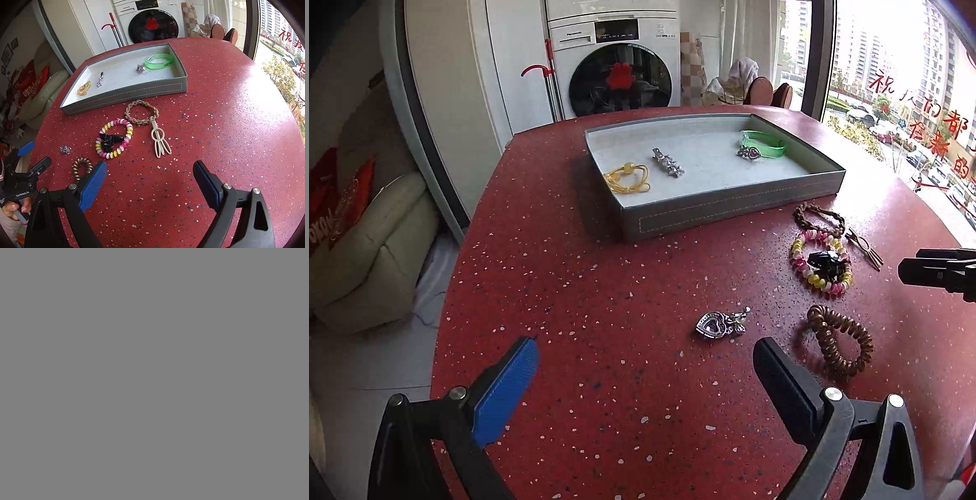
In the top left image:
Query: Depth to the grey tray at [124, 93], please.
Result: 20.3 centimetres
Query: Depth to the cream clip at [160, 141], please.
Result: 16.3 centimetres
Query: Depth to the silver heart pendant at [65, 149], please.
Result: 18.9 centimetres
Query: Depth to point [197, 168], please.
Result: 9.6 centimetres
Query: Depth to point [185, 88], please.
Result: 19.6 centimetres
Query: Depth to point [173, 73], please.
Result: 23.7 centimetres
